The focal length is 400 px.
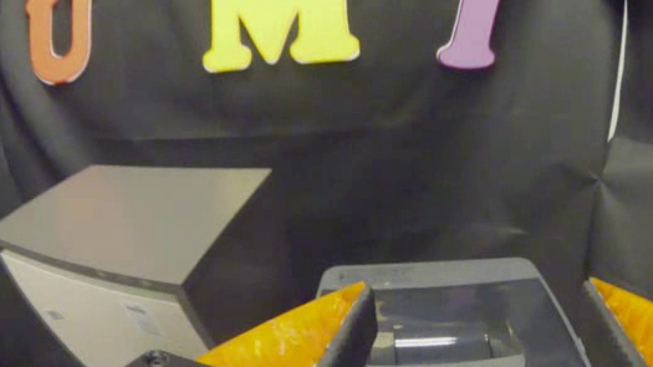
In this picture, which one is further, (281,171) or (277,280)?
(281,171)

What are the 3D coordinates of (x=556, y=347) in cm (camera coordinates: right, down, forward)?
(27.4, 26.5, 42.8)

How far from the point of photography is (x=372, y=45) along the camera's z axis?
2.626 feet

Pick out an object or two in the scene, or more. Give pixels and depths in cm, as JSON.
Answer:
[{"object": "lid", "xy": [447, 329], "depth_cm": 57.1}]

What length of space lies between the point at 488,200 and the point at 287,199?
1.638ft

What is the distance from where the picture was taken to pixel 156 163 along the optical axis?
98.7cm

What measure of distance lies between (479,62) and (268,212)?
0.583 metres

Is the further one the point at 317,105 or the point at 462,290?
the point at 317,105

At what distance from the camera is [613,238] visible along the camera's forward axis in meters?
0.751

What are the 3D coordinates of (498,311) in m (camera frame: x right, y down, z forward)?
(0.243, 0.234, 0.549)

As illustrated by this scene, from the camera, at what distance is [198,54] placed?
0.844 meters

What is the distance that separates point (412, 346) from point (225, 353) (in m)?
0.530

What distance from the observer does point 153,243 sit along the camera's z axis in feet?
1.336

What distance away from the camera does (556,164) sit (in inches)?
32.82

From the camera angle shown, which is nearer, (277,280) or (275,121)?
(277,280)

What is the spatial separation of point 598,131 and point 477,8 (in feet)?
1.418

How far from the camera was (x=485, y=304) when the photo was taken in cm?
56.0

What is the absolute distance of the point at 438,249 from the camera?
101.9 cm
